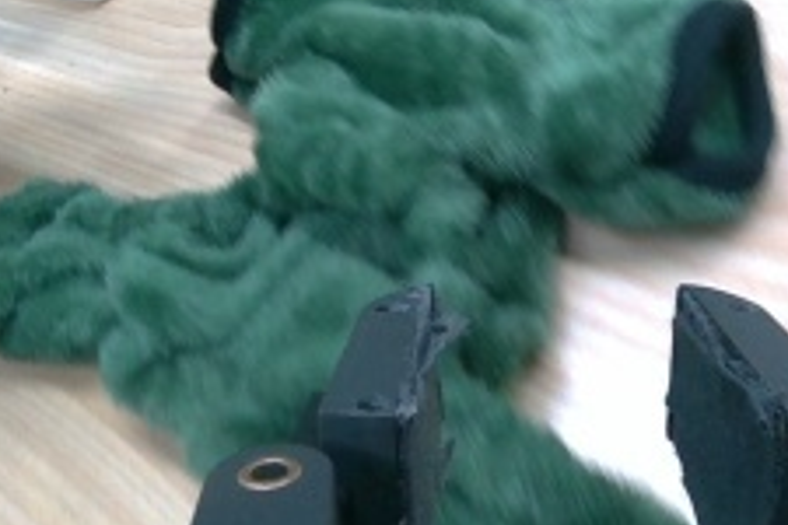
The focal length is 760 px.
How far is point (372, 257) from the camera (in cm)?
17.9
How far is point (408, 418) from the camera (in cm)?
7.2
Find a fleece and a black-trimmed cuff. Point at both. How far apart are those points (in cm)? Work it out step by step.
Fleece: at (457, 152), depth ≈ 18.1 cm
Black-trimmed cuff: at (709, 89), depth ≈ 17.5 cm
Gap across the image ≈ 6.0 cm
Depth gap = 18.1 − 17.5 = 0.6 cm
Distance = √(gap across the image² + depth gap²) = √(6.0² + 0.6²) = 6.0 cm
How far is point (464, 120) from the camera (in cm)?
18.3
